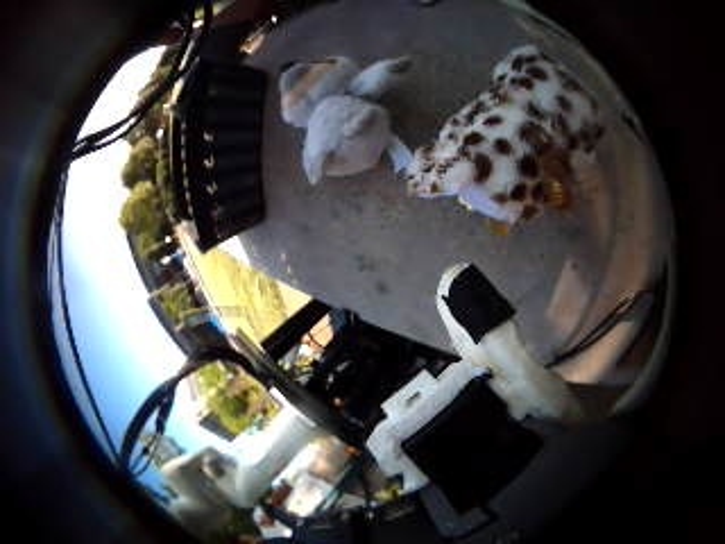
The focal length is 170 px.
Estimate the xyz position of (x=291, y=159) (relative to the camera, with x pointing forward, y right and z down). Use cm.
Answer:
(22.6, -10.8, -16.6)

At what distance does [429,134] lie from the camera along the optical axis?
130 mm

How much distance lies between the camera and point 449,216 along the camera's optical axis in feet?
0.529

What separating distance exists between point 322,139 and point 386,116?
0.056 meters

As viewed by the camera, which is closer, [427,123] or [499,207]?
[499,207]

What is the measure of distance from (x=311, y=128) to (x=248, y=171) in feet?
0.666

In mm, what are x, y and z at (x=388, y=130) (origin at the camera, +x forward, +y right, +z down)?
(122, 23, -118)

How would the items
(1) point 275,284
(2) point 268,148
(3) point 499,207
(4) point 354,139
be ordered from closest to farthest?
(3) point 499,207
(4) point 354,139
(2) point 268,148
(1) point 275,284

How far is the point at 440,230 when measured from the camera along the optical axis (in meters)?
0.174

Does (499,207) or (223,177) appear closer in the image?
(499,207)

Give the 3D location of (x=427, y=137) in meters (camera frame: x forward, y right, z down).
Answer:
(0.133, 0.063, -0.125)

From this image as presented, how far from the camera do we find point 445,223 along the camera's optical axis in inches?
6.58

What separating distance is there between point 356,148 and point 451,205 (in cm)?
10.5

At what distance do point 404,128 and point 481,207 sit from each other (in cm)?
11.4

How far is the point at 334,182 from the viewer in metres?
0.210

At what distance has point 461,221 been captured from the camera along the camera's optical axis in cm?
15.7

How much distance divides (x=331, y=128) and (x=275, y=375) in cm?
44.5

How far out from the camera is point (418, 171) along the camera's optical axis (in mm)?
98

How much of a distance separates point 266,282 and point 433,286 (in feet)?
6.636

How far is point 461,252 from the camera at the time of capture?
17.2cm

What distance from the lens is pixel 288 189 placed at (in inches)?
10.14

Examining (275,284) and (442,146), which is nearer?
(442,146)

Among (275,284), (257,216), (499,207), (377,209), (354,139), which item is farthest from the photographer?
(275,284)
